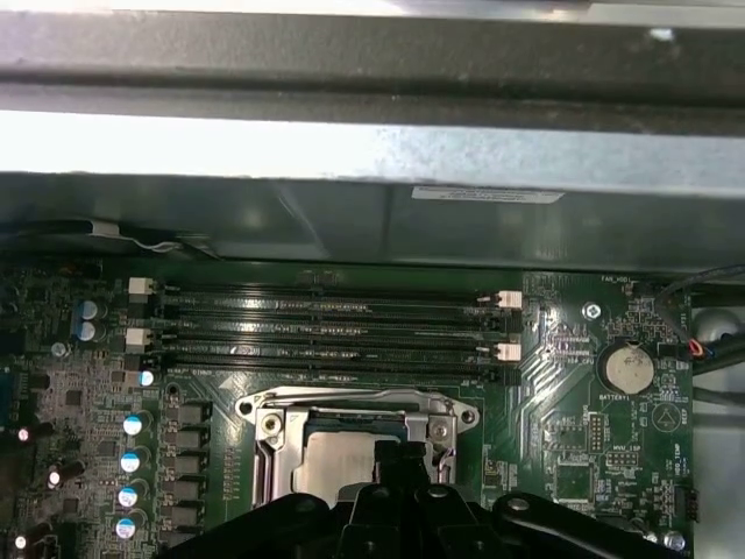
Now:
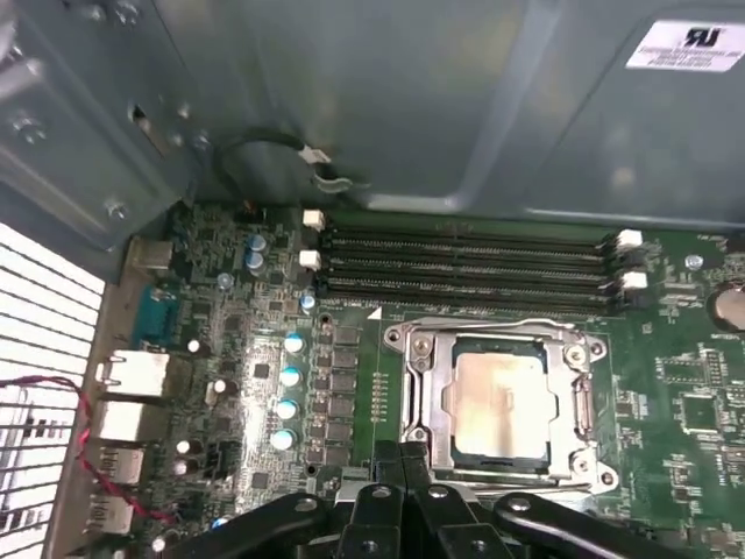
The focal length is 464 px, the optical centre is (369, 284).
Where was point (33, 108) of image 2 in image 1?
out of view
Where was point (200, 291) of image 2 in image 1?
[36, 361]
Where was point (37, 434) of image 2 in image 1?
out of view
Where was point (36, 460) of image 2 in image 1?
out of view
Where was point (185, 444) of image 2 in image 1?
[22, 539]
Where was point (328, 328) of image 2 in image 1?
[176, 401]
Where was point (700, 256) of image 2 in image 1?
[598, 305]
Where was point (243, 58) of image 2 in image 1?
out of view
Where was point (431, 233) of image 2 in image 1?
[288, 286]
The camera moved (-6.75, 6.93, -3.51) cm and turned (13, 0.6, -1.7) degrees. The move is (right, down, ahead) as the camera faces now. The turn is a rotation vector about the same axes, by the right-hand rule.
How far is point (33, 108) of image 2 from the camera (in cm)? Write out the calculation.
Match in image 1: out of view, so can't triangulate
Depth by eye ≈ 11.3 cm
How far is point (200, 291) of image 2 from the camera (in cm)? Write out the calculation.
Match in image 1: (36, 361)
Lens distortion: small
Corrected for the turn = (36, 361) rotated by (-13, -0.6, 1.7) degrees = (3, 465)
Parallax in x = 3 − 200 = -197 px
Pixels from centre = 3 − 369 = -366 px
Depth = (focal length × move right − pixels from centre × move ahead) ÷ parallax = (464 × (-6.75) − (-366) × (-3.51)) ÷ (-197) = (-3132 − 1284.66) ÷ (-197) = -4416.66 ÷ (-197) = 22.4 cm
